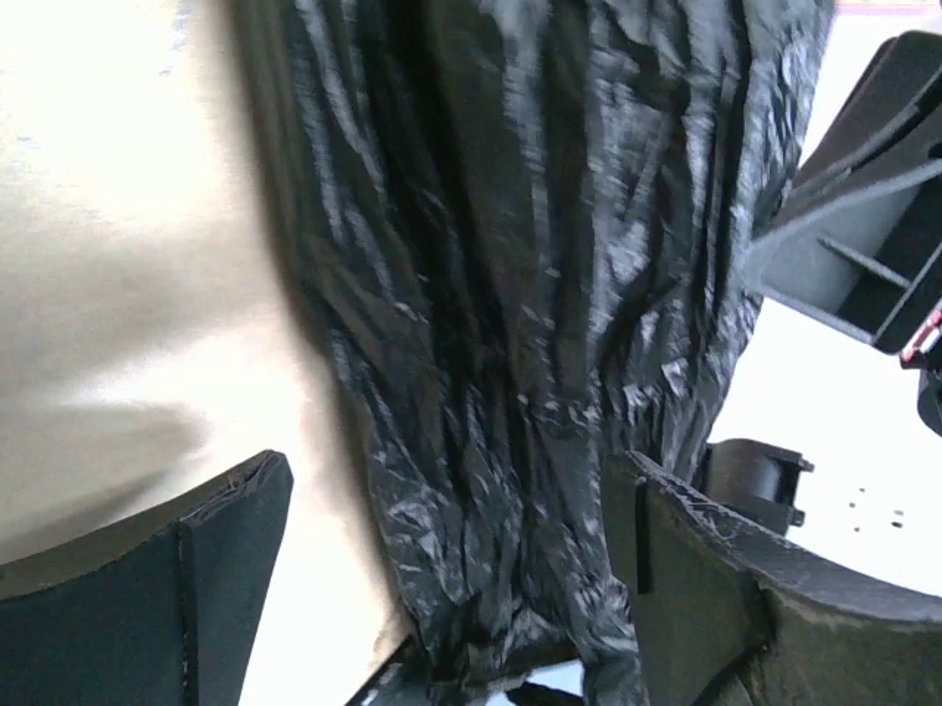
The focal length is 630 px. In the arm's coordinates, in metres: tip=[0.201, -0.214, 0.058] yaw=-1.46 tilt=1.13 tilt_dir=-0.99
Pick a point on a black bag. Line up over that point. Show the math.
Black bag: at (530, 150)
Spot straight below the gripper: (272, 410)
Gap right in the image ≈ 0.028 m
Gap up in the image ≈ 0.068 m
Image right, in the arm's axes = (cos(yaw), sin(yaw)) = (cos(-1.46), sin(-1.46)) = (0.111, -0.994)
Image up, in the arm's axes = (-sin(yaw), cos(yaw)) = (0.994, 0.111)
Move = gap right · image right + gap up · image up = 0.028 · (0.111, -0.994) + 0.068 · (0.994, 0.111) = (0.071, -0.020) m
New position = tip + move = (0.201, -0.214) + (0.071, -0.020) = (0.272, -0.234) m
Distance to move = √(0.071² + (-0.020)²) = 0.074 m
Already lined up (within 0.02 m)? 0.074 ≥ 0.02, so no
